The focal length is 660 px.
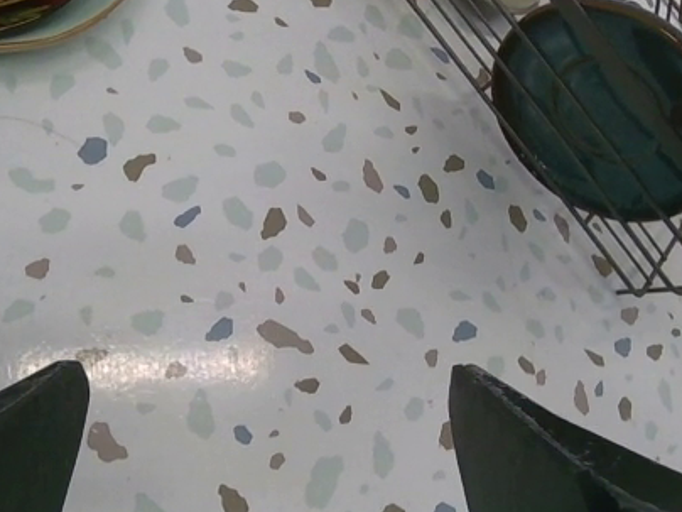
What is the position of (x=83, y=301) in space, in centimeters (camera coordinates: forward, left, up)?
(28.0, 11.2, -2.0)

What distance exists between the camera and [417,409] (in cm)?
35.0

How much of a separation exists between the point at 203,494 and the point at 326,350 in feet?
0.305

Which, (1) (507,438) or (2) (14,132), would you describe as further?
(2) (14,132)

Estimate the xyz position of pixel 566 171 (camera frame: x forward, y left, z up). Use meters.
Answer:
(0.422, -0.141, 0.053)

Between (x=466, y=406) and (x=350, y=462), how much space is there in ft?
0.655

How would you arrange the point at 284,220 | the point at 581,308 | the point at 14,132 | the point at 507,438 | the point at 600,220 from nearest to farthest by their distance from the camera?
the point at 507,438 → the point at 14,132 → the point at 284,220 → the point at 581,308 → the point at 600,220

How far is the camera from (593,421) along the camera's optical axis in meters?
0.412

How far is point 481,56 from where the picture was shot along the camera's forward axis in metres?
0.471

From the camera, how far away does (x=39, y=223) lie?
0.281m

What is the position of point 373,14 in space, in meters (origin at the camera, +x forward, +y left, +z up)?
(0.429, -0.021, 0.156)

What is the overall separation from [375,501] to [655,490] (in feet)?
0.850

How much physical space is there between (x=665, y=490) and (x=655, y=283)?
1.472 feet

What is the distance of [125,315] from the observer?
28.8 centimetres

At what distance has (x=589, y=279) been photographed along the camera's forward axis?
17.80 inches

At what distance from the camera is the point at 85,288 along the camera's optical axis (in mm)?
283

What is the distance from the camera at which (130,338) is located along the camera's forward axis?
286mm

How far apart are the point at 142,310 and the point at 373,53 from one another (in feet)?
0.740

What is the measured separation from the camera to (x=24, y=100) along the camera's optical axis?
29.5 cm

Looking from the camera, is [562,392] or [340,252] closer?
[340,252]

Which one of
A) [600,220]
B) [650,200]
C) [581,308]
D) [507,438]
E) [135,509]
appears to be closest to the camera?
[507,438]

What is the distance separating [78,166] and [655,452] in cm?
38.8

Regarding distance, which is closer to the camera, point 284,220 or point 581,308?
point 284,220
